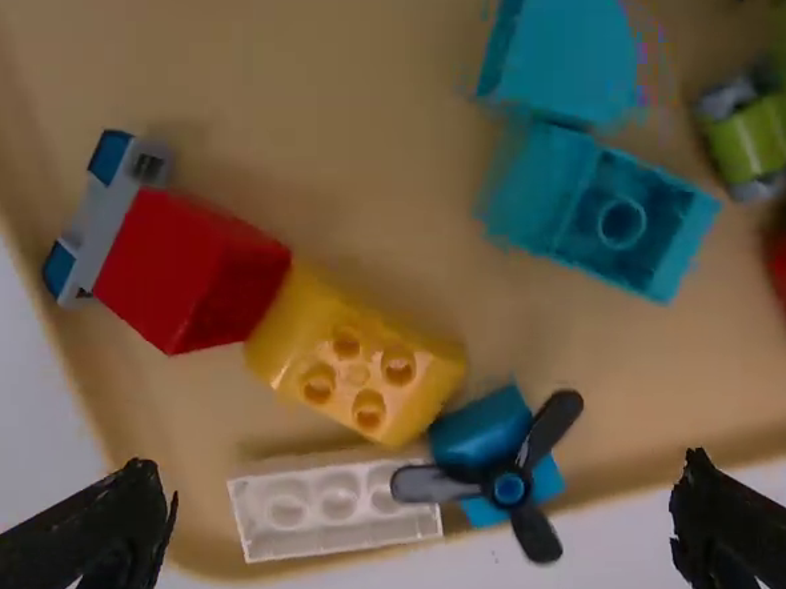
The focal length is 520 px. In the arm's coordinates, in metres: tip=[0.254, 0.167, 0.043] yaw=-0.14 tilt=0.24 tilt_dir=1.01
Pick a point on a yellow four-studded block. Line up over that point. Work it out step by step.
Yellow four-studded block: pixel (356, 365)
Spot straight below the gripper: (397, 380)
Offset right in the image ≈ -0.011 m
Offset up in the image ≈ 0.005 m
Image right, in the arm's axes = (cos(yaw), sin(yaw)) = (cos(-0.14), sin(-0.14)) = (0.990, -0.140)
Image up, in the arm's axes = (-sin(yaw), cos(yaw)) = (0.140, 0.990)
Move = offset right * image right + offset up * image up = -0.011 * (0.990, -0.140) + 0.005 * (0.140, 0.990) = (-0.010, 0.006) m
Target = tip + move = (0.254, 0.167) + (-0.010, 0.006) = (0.244, 0.173) m
Distance to move = sqrt((-0.010)^2 + 0.006^2) = 0.012 m
Lined up before moving (within 0.02 m)? 0.012 < 0.02, so yes
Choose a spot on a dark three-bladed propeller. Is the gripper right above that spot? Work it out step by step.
Dark three-bladed propeller: pixel (508, 485)
Spot straight below the gripper: (397, 380)
Offset right in the image ≈ 0.032 m
Offset up in the image ≈ -0.033 m
Image right, in the arm's axes = (cos(yaw), sin(yaw)) = (cos(-0.14), sin(-0.14)) = (0.990, -0.140)
Image up, in the arm's axes = (-sin(yaw), cos(yaw)) = (0.140, 0.990)
Move = offset right * image right + offset up * image up = 0.032 * (0.990, -0.140) + (-0.033) * (0.140, 0.990) = (0.027, -0.037) m
Target = tip + move = (0.254, 0.167) + (0.027, -0.037) = (0.281, 0.130) m
Distance to move = sqrt(0.027^2 + (-0.037)^2) = 0.046 m
Lined up (within 0.02 m)? 0.046 >= 0.02, so no
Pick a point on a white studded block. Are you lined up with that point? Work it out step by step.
White studded block: pixel (329, 511)
Spot straight below the gripper: (397, 380)
Offset right in the image ≈ -0.022 m
Offset up in the image ≈ -0.051 m
Image right, in the arm's axes = (cos(yaw), sin(yaw)) = (cos(-0.14), sin(-0.14)) = (0.990, -0.140)
Image up, in the arm's axes = (-sin(yaw), cos(yaw)) = (0.140, 0.990)
Move = offset right * image right + offset up * image up = -0.022 * (0.990, -0.140) + (-0.051) * (0.140, 0.990) = (-0.029, -0.047) m
Target = tip + move = (0.254, 0.167) + (-0.029, -0.047) = (0.225, 0.120) m
Distance to move = sqrt((-0.029)^2 + (-0.047)^2) = 0.055 m
Lined up (within 0.02 m)? 0.055 >= 0.02, so no
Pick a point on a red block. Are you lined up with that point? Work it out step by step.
Red block: pixel (191, 273)
Spot straight below the gripper: (397, 380)
Offset right in the image ≈ -0.050 m
Offset up in the image ≈ 0.033 m
Image right, in the arm's axes = (cos(yaw), sin(yaw)) = (cos(-0.14), sin(-0.14)) = (0.990, -0.140)
Image up, in the arm's axes = (-sin(yaw), cos(yaw)) = (0.140, 0.990)
Move = offset right * image right + offset up * image up = -0.050 * (0.990, -0.140) + 0.033 * (0.140, 0.990) = (-0.045, 0.040) m
Target = tip + move = (0.254, 0.167) + (-0.045, 0.040) = (0.209, 0.207) m
Distance to move = sqrt((-0.045)^2 + 0.040^2) = 0.060 m
Lined up (within 0.02 m)? 0.060 >= 0.02, so no
